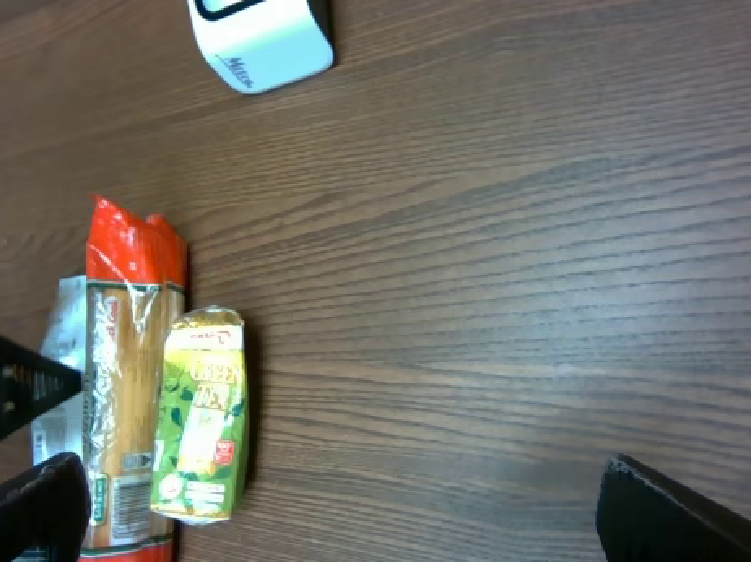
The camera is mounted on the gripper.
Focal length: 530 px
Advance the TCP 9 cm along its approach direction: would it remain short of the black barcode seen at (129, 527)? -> yes
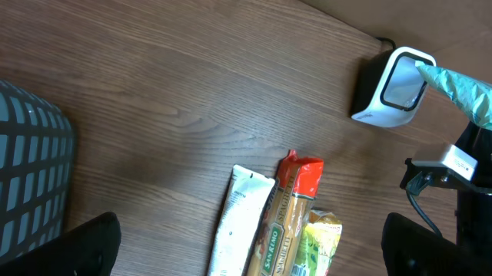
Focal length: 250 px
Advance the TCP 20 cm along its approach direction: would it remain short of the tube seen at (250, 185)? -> yes
